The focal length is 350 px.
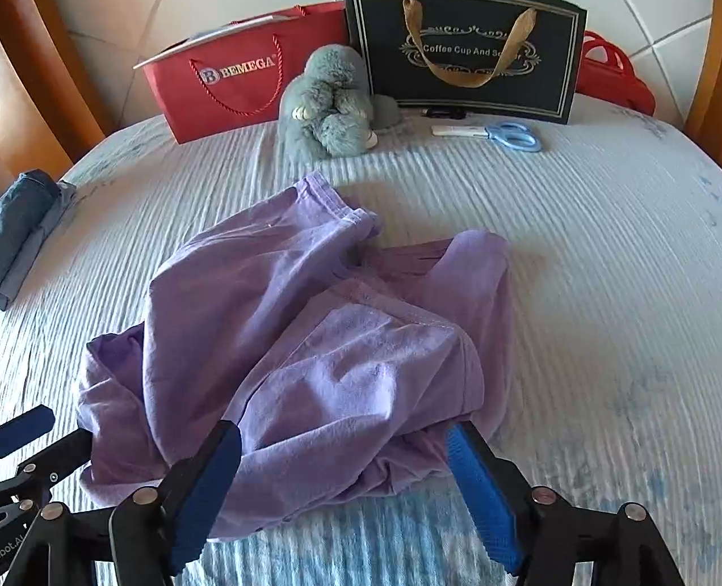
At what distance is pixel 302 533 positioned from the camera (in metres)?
0.160

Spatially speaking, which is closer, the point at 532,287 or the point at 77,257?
the point at 532,287

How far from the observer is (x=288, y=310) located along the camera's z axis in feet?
0.651

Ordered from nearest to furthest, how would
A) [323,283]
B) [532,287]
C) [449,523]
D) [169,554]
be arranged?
1. [169,554]
2. [449,523]
3. [323,283]
4. [532,287]

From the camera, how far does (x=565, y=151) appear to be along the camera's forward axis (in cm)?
33.9

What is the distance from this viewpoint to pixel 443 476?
0.172 m

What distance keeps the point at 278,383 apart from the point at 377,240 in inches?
6.09

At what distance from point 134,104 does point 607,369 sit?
1039 millimetres

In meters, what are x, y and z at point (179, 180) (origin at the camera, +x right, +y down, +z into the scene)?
(-0.222, -0.146, 0.376)

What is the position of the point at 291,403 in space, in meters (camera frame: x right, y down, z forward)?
(-0.031, 0.049, 0.149)

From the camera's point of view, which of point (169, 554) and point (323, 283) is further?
point (323, 283)

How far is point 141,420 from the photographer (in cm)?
15.2

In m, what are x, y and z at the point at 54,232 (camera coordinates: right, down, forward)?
(-0.474, -0.112, 0.383)

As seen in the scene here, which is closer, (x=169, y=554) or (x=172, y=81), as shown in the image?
(x=169, y=554)

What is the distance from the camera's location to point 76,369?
0.238 m

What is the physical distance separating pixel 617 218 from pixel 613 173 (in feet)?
0.296

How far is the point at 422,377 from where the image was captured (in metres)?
0.151

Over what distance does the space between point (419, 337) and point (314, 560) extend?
0.138 m

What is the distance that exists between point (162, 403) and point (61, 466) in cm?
6.8

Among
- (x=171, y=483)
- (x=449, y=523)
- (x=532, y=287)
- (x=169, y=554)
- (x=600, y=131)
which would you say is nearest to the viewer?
(x=169, y=554)

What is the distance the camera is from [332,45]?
0.314 meters

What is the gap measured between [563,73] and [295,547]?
1.769 ft

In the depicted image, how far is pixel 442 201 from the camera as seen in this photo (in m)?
0.296
